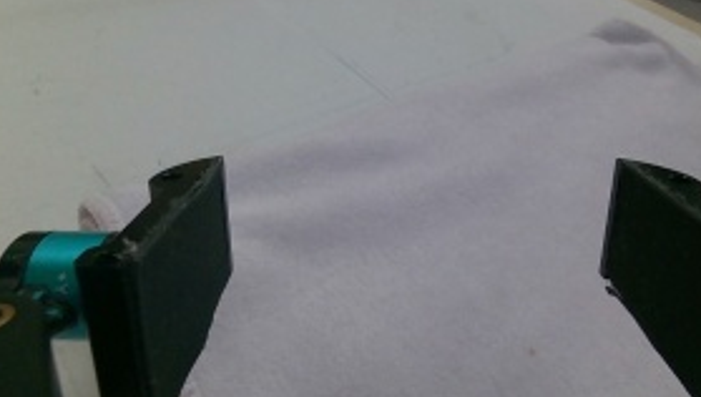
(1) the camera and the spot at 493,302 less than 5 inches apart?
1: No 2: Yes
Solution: 1: No
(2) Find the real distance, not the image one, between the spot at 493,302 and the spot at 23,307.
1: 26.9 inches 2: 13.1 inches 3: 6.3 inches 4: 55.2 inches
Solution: 3: 6.3 inches
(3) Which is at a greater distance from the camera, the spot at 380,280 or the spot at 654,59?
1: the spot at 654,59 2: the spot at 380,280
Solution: 1: the spot at 654,59
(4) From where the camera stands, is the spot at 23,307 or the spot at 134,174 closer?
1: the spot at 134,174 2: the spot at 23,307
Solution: 2: the spot at 23,307
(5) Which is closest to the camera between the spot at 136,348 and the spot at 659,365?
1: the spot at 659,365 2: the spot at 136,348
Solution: 2: the spot at 136,348
